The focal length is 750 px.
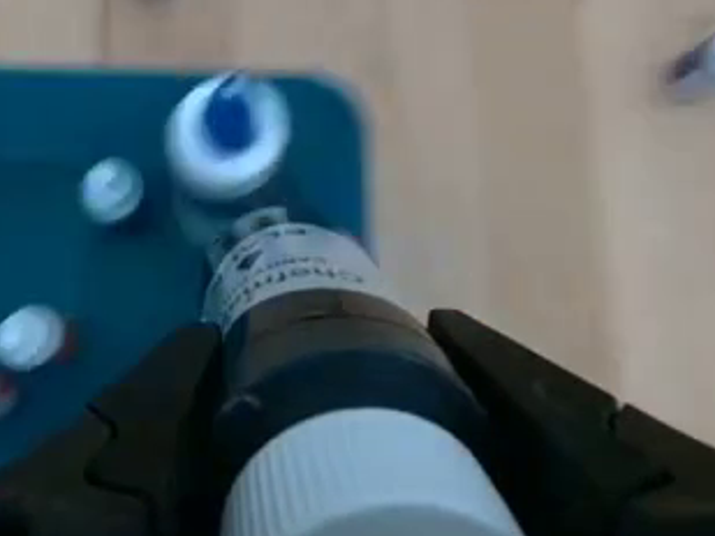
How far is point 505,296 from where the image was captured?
28.9 cm

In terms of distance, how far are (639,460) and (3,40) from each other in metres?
0.27

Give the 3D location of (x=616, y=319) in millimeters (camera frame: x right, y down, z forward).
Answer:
(95, 19, 297)

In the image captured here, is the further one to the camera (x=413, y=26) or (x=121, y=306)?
(x=413, y=26)

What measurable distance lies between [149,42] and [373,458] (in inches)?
9.64

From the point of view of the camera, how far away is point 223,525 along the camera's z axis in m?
0.07

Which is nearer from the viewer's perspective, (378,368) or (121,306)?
(378,368)

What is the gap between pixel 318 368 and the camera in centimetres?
7.8

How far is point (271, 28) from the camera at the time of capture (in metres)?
0.28

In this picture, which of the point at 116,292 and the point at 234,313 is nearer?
the point at 234,313

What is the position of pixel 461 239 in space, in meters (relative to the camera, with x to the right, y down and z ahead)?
(0.038, -0.011, 0.289)

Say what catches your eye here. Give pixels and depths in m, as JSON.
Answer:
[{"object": "white cap", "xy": [371, 520], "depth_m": 0.062}, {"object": "dark bottle", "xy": [306, 313], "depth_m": 0.091}]

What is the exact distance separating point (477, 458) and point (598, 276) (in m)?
0.23

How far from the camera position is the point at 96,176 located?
22.8cm

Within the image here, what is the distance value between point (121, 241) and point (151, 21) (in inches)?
3.43

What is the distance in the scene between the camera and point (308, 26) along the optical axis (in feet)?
0.94

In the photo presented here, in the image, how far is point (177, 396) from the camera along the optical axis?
0.07m

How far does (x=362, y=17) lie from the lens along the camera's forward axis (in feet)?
0.96
